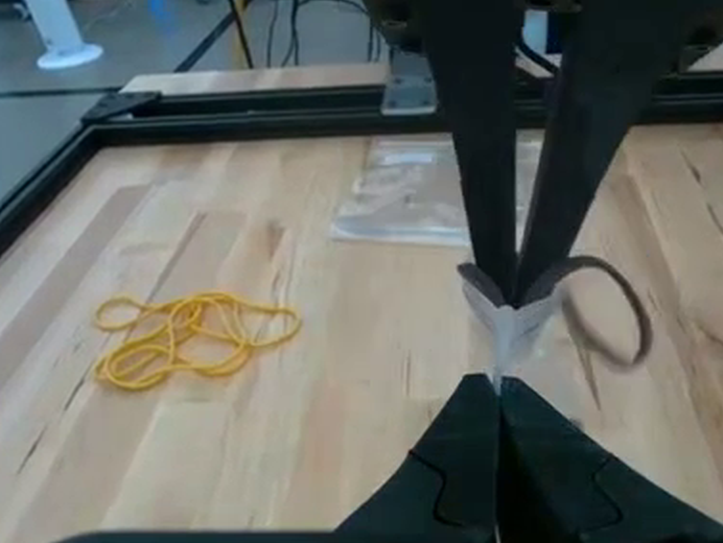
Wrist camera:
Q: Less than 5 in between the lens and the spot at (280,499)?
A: no
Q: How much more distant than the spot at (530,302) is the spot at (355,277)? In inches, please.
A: approximately 11.9 in
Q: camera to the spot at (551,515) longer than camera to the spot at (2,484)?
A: no
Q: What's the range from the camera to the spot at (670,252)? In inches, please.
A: approximately 15.9 in
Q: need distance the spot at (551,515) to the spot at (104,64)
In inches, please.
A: approximately 137.1 in
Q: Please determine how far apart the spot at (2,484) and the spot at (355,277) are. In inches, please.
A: approximately 9.0 in
